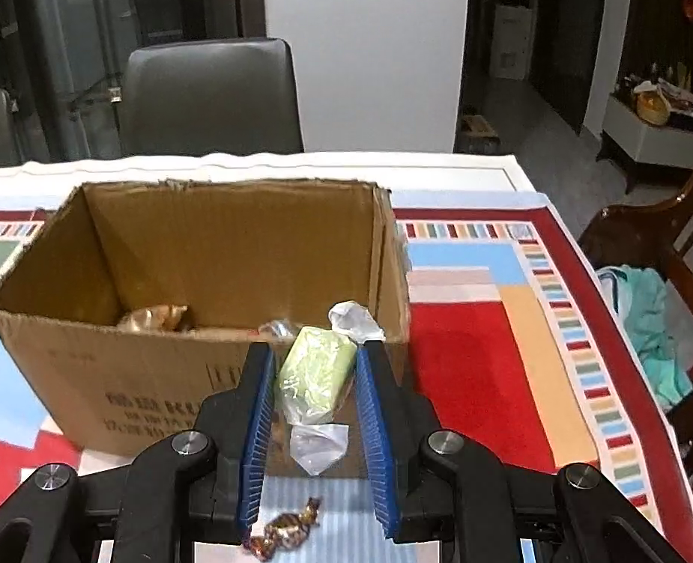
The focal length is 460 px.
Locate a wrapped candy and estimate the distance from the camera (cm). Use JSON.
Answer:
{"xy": [316, 370], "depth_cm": 12.2}

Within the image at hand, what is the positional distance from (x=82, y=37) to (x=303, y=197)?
150.2 cm

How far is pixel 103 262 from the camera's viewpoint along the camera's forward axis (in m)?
0.347

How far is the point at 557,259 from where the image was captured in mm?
484

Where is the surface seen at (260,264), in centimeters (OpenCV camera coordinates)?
(-6.6, -1.3, 35.4)

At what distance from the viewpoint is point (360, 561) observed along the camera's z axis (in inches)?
10.20

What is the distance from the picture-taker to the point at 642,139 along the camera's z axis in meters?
1.776

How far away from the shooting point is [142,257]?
1.145 ft

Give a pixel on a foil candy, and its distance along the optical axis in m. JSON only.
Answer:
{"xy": [286, 528], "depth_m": 0.260}

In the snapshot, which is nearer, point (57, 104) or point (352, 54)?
point (352, 54)

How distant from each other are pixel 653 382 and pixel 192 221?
2.126 feet

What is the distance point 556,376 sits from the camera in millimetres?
367

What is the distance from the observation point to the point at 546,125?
2571 millimetres

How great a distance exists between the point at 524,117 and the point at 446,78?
5.387ft

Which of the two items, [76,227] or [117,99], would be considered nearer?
[76,227]

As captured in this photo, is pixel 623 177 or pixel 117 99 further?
pixel 623 177

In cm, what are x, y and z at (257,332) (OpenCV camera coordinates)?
(-7.7, 4.5, 39.6)

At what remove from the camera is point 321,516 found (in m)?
0.283

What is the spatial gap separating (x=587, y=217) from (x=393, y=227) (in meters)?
1.880
